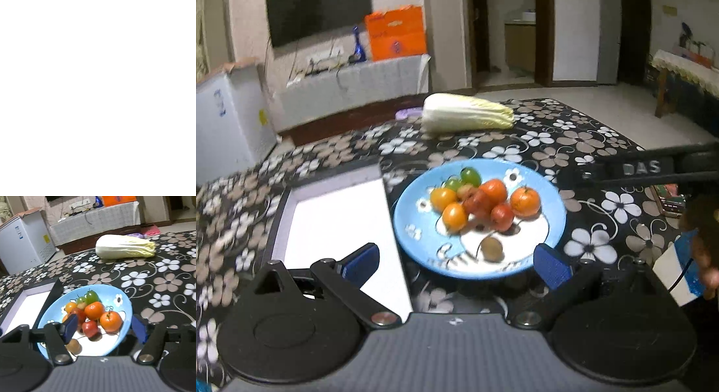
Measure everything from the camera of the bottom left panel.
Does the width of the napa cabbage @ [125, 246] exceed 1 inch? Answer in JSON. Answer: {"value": true}
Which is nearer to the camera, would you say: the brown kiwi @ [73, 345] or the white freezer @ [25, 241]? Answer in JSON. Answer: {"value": "brown kiwi"}
